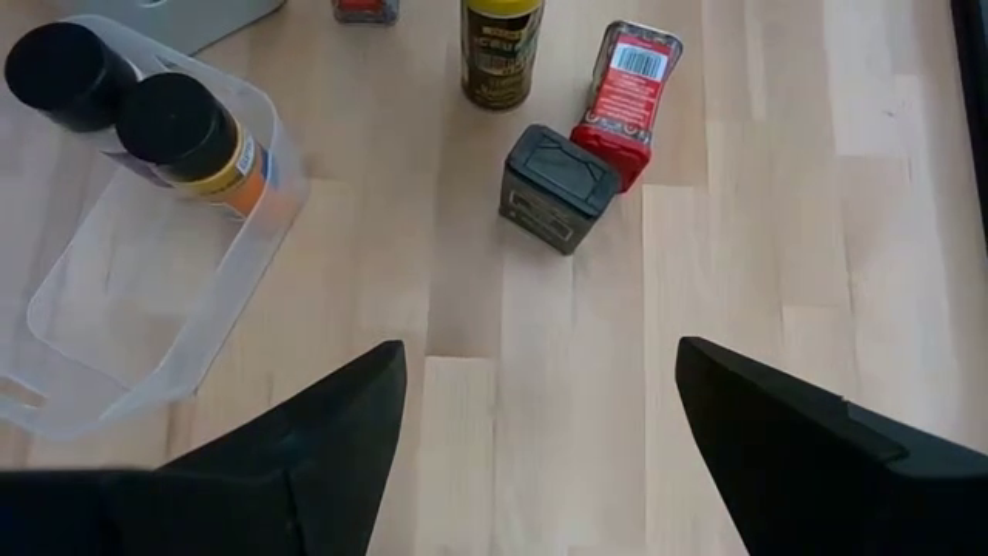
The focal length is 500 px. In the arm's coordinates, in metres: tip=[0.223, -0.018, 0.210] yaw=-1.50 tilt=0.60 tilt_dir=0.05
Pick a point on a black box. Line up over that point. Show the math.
Black box: at (561, 186)
Where the gripper would land: (502, 388)
Gap right in the picture ≈ 0.026 m
Gap up in the picture ≈ 0.100 m
Picture right, in the arm's axes = (cos(yaw), sin(yaw)) = (cos(-1.50), sin(-1.50)) = (0.071, -0.997)
Picture up, in the arm's axes = (-sin(yaw), cos(yaw)) = (0.997, 0.071)
Move = gap right × picture right + gap up × picture up = 0.026 × (0.071, -0.997) + 0.100 × (0.997, 0.071) = (0.102, -0.019) m
New position = tip + move = (0.223, -0.018) + (0.102, -0.019) = (0.325, -0.037) m
Distance to move = √(0.102² + (-0.019)²) = 0.104 m
Already lined up (within 0.02 m)? 0.104 ≥ 0.02, so no
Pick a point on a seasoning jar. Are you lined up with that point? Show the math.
Seasoning jar: at (179, 130)
Where the gripper would land: (502, 388)
Gap right in the picture ≈ -0.151 m
Gap up in the picture ≈ 0.109 m
Picture right, in the arm's axes = (cos(yaw), sin(yaw)) = (cos(-1.50), sin(-1.50)) = (0.071, -0.997)
Picture up, in the arm's axes = (-sin(yaw), cos(yaw)) = (0.997, 0.071)
Move = gap right × picture right + gap up × picture up = -0.151 × (0.071, -0.997) + 0.109 × (0.997, 0.071) = (0.098, 0.158) m
New position = tip + move = (0.223, -0.018) + (0.098, 0.158) = (0.321, 0.140) m
Distance to move = √(0.098² + 0.158²) = 0.186 m
Lined up (within 0.02 m)? 0.186 ≥ 0.02, so no
